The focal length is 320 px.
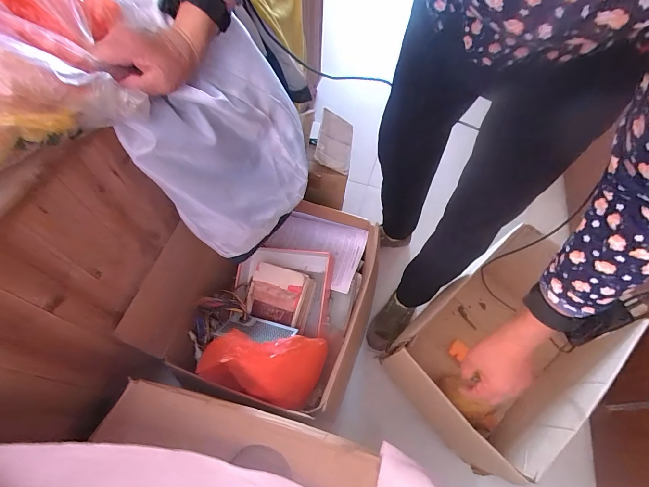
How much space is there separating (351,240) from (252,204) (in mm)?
392

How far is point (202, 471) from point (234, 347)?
17.0 cm

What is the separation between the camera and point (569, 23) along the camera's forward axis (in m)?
0.210

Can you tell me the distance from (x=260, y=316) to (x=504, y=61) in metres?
0.648

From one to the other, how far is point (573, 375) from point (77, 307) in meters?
0.988

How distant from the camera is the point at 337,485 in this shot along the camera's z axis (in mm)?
450

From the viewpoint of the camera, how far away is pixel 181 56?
402mm

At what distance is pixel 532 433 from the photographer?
0.678m

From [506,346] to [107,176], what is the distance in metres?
0.579

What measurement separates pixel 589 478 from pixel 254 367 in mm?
909

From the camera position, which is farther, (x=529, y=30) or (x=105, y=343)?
(x=105, y=343)

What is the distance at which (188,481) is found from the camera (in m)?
0.405

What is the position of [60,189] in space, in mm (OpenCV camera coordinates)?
(-301, -61, 371)

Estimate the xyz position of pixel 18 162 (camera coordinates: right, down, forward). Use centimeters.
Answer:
(-30.4, -8.0, 32.4)

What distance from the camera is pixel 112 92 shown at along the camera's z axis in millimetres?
332

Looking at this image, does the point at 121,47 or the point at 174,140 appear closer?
the point at 121,47

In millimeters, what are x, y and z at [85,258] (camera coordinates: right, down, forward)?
(-317, 20, 429)

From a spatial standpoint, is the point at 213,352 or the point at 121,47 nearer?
the point at 121,47

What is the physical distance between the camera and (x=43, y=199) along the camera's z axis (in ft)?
1.151

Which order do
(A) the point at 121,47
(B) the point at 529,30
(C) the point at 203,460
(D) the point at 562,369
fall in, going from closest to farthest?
(B) the point at 529,30 < (A) the point at 121,47 < (C) the point at 203,460 < (D) the point at 562,369

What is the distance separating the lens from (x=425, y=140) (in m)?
0.766

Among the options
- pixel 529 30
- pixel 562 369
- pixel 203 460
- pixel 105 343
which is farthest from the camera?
pixel 562 369

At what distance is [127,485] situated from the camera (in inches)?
14.60
